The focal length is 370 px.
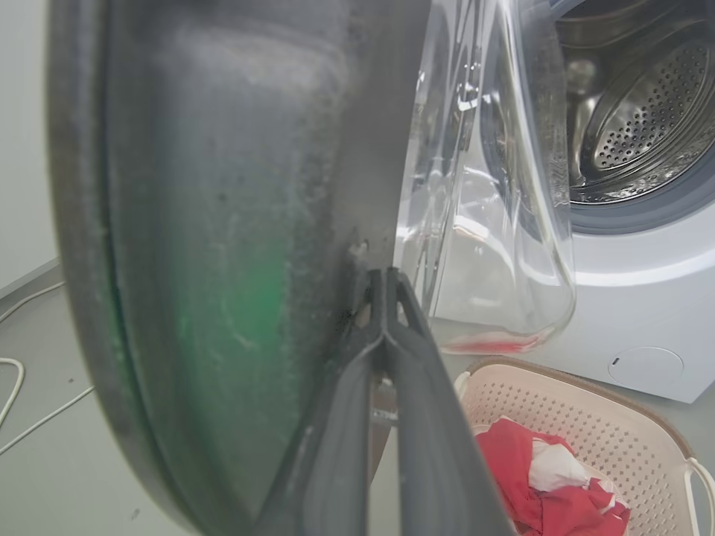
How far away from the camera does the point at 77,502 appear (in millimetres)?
541

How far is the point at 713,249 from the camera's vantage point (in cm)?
45.3

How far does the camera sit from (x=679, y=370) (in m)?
0.57

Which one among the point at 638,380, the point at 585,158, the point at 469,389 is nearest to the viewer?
the point at 469,389

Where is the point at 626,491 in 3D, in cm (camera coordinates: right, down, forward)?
(37.9, 31.9, 48.3)

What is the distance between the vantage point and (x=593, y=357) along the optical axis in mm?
615

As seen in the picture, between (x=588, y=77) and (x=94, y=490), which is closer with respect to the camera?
(x=94, y=490)

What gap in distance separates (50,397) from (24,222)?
0.36 metres

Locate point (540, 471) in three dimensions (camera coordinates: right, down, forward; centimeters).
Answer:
(23.3, 26.2, 45.4)

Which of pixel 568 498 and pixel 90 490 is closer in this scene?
pixel 568 498

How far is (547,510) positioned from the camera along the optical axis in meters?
0.43

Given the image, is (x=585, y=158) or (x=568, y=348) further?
(x=585, y=158)

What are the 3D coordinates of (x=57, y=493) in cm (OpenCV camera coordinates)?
(-43.0, 32.4, 55.0)

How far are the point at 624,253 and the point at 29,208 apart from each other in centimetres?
108.7

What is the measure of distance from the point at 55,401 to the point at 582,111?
1.16 m

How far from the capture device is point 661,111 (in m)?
0.68

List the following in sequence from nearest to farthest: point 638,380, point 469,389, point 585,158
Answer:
point 469,389
point 638,380
point 585,158

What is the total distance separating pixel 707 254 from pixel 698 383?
26.3 cm

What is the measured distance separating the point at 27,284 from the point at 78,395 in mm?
405

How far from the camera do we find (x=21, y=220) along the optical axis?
2.503ft

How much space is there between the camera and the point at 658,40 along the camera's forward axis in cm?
62.1

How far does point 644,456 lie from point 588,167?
608mm

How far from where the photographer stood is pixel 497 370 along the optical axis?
1.758ft
